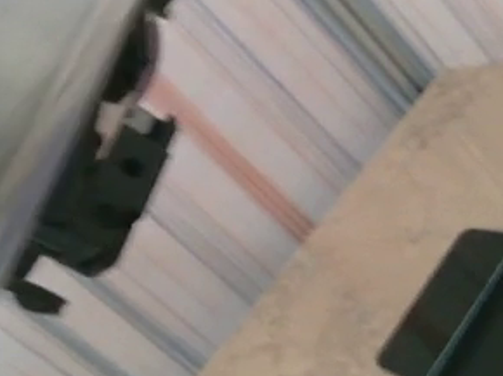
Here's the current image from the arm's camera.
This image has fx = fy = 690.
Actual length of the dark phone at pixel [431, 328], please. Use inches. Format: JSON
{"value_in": 5.7}
